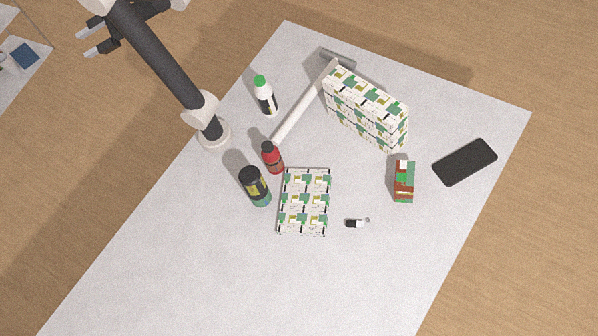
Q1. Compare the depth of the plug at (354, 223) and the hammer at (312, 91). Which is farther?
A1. Between the plug at (354, 223) and the hammer at (312, 91), the greater distance from the camera belongs to the hammer.

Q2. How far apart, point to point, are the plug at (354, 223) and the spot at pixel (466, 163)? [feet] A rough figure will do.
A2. The direct distance between the plug at (354, 223) and the spot at pixel (466, 163) works out to 1 ft.

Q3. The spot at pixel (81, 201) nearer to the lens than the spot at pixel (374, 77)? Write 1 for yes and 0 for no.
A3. 0

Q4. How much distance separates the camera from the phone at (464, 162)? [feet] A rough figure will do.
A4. The camera sees the phone at (464, 162) at a depth of 4 ft.

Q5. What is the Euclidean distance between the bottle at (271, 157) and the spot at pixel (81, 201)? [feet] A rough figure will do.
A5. As the crow flies, the bottle at (271, 157) to the spot at pixel (81, 201) is 4 ft.

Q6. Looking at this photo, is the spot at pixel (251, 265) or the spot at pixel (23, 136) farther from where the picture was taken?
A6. Out of the spot at pixel (251, 265) and the spot at pixel (23, 136), the one further from the camera is the spot at pixel (23, 136).

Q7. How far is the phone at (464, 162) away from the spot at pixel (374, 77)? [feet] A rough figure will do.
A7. The phone at (464, 162) and the spot at pixel (374, 77) sit about 1 ft from each other.

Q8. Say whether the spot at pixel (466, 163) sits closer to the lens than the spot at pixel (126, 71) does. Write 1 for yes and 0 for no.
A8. 1

